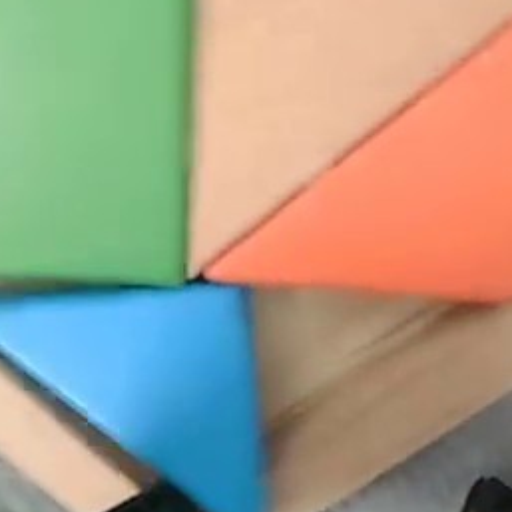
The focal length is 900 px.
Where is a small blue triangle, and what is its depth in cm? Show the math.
Location: (156, 363)
Edge pixels: (106, 433), (219, 285)
Apparent size = sqrt((219 - 106)**2 + (433 - 285)**2) = 186 px
Real size ~ 2.5 cm
Distance = focal length * real size / apparent size = 900 * 2.5 / 186 = 12.1 cm
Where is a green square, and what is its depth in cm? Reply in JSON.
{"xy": [14, 60], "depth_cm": 9.8}
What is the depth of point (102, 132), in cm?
10.2
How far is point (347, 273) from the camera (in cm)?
10.9
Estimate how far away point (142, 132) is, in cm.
10.2
